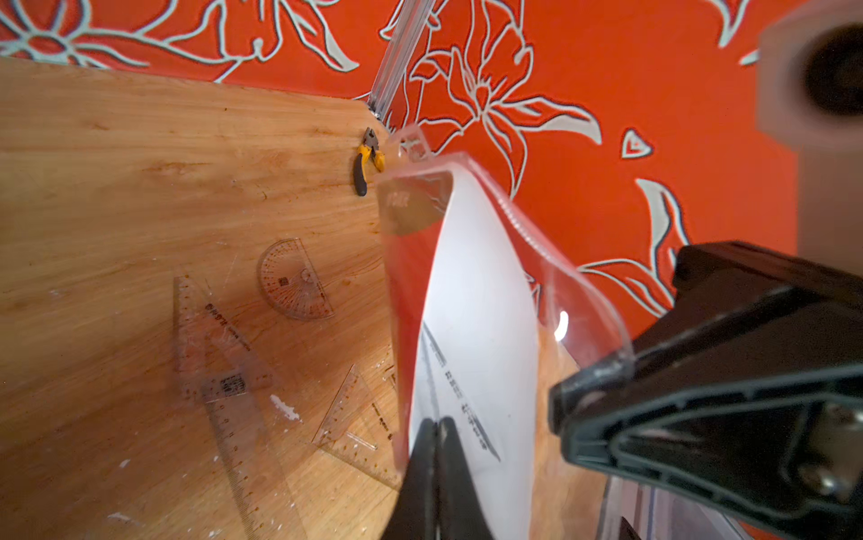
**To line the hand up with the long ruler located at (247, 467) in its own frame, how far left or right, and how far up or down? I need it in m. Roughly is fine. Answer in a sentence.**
The sideways and vertical offset from the gripper's axis to the long ruler located at (247, 467) is 0.13 m to the left and 0.13 m down.

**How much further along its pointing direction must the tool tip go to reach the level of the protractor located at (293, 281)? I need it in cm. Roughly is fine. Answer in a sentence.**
In the gripper's forward direction, the gap from the tips to the protractor located at (293, 281) measures 21 cm.

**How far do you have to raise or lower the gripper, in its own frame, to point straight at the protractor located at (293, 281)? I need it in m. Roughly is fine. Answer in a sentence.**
In the end effector's frame, the vertical correction needed to align with the protractor located at (293, 281) is 0.07 m down.

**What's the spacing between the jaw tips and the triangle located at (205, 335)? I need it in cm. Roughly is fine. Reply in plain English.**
Straight-line range from the fingertips to the triangle located at (205, 335): 24 cm.

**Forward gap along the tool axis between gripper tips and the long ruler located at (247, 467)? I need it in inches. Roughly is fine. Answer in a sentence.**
Counting only the direction the gripper points, the long ruler located at (247, 467) is ahead of the jaw tips by 3 in.

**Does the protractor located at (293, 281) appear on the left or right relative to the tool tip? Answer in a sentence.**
For alignment with the protractor located at (293, 281), the direction of travel is left.

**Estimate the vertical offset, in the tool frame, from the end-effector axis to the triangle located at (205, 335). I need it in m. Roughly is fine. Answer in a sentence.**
The up/down offset of the triangle located at (205, 335) from the tool axis, in the gripper frame, is 0.07 m down.

